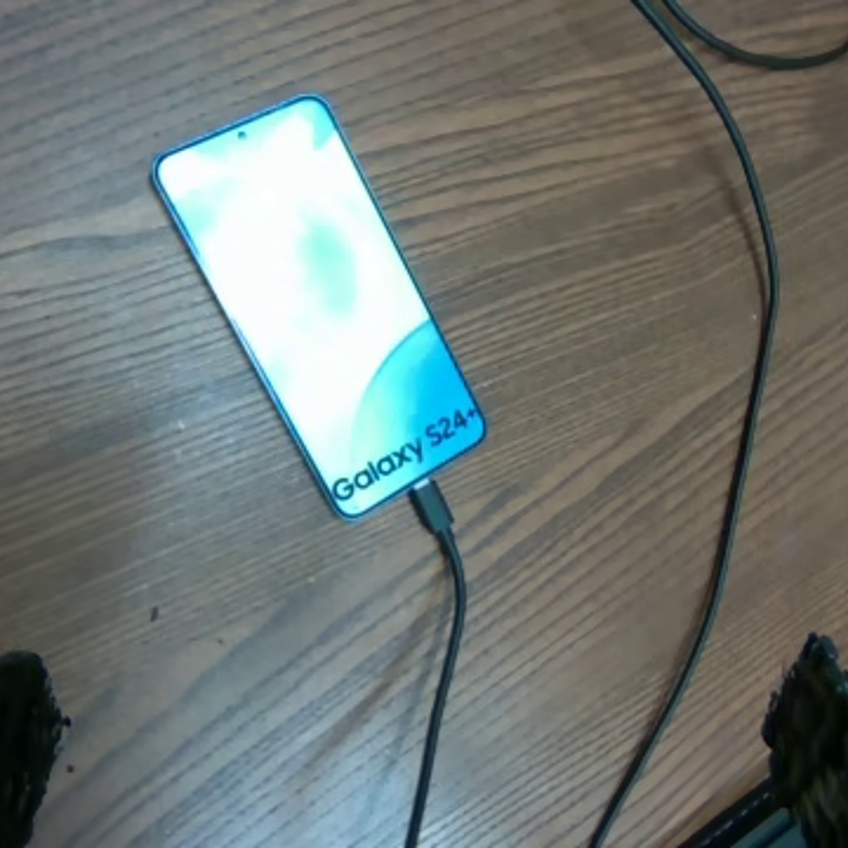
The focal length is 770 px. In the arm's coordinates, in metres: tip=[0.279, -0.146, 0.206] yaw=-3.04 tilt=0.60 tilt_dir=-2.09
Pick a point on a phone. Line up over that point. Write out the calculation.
Phone: at (262, 187)
Where the gripper would land: (220, 519)
Error right in the image ≈ 0.013 m
Error up in the image ≈ 0.128 m
Image right, in the arm's axes = (cos(yaw), sin(yaw)) = (cos(-3.04), sin(-3.04)) = (-0.995, -0.101)
Image up, in the arm's axes = (-sin(yaw), cos(yaw)) = (0.101, -0.995)
Move = error right × image right + error up × image up = 0.013 × (-0.995, -0.101) + 0.128 × (0.101, -0.995) = (0.000, -0.129) m
New position = tip + move = (0.279, -0.146) + (0.000, -0.129) = (0.279, -0.275) m
Distance to move = √(0.000² + (-0.129)²) = 0.129 m
Lined up to begin with (within 0.02 m)? 0.129 ≥ 0.02, so no
